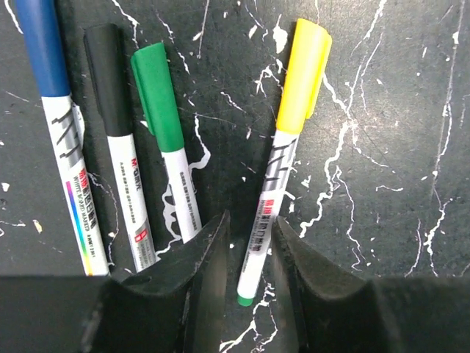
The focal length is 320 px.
In a pixel editor, which arrow, left or right, would you hold to drag a marker placed on the yellow pen cap near (x=312, y=38) over to the green cap near (x=150, y=64)? Answer: left
Suppose the robot wants the yellow pen cap near (x=312, y=38) to leave its view as fast as possible. Should it rotate the camera right or left? Answer: left
If you covered the half of the photo that does show the green cap near (x=150, y=64), which half would stay visible, left or right? Answer: right
